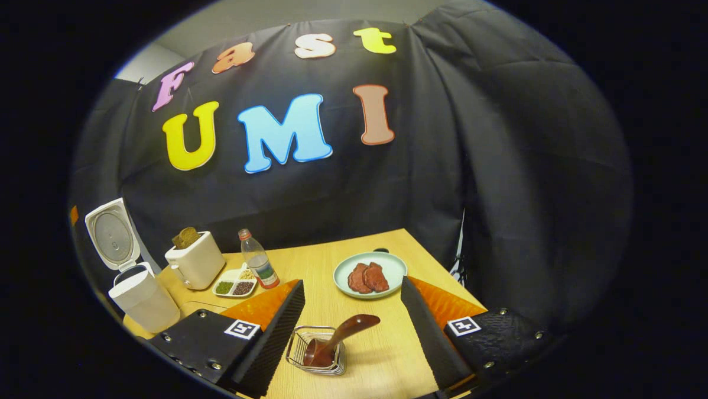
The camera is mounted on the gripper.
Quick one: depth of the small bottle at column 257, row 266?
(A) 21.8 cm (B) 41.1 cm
B

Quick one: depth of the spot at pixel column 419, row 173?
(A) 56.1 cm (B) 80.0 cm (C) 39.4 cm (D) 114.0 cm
B

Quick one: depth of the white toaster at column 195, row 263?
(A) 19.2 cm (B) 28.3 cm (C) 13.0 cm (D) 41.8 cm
D

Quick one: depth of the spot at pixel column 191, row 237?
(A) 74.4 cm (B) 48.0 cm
B

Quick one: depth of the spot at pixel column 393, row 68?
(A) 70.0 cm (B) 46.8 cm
A

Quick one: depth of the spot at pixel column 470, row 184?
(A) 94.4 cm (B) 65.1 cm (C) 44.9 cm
B

